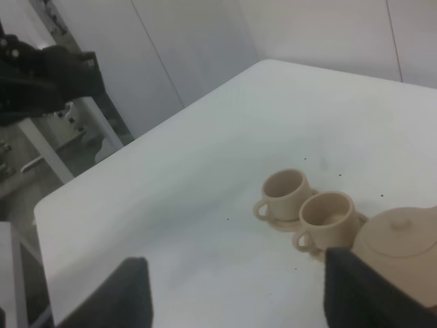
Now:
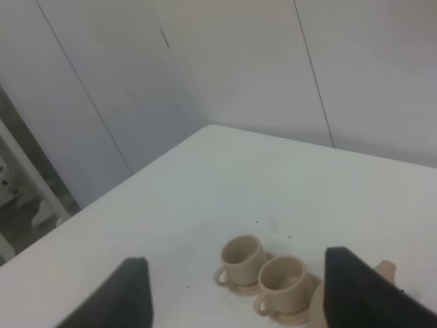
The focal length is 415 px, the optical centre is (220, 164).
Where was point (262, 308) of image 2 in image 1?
[302, 244]
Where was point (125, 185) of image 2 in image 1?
[174, 119]
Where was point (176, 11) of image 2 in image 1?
out of view
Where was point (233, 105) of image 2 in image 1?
[292, 37]
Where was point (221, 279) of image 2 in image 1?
[261, 213]
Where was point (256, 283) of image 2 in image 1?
[297, 218]
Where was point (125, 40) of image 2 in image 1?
out of view
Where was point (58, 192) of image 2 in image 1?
[119, 131]
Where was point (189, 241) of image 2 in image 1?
[232, 175]
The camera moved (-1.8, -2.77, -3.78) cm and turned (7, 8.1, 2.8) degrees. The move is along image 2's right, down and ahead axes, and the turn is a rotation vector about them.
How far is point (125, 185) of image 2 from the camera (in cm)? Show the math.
Match in image 1: (174, 119)
Lens distortion: small
Without the rotation = (174, 119) rotated by (-7, -8.1, -2.8) degrees = (113, 173)
Shift in x = 113 - 125 = -12 px
Pixels from centre = 113 - 220 = -107 px
Depth = (focal length × move right - pixels from centre × move ahead) / shift = (415 × (-1.8) - (-107) × (-3.78)) / (-12) = (-747 - 404.46) / (-12) = -1151.46 / (-12) = 96.0 cm
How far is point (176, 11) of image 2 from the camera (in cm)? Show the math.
Match in image 1: out of view, so can't triangulate
Depth by eye ≈ 95.0 cm
